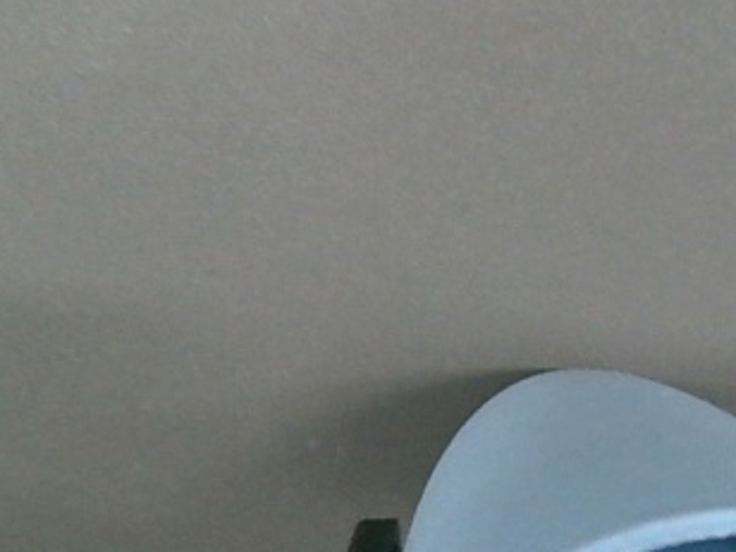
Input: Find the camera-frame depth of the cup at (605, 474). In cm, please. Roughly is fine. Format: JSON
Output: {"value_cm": 12}
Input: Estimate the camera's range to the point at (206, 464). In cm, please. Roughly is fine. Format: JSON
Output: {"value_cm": 20}
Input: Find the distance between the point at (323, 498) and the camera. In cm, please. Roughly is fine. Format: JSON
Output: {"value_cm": 20}
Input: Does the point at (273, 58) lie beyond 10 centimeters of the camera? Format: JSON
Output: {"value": true}
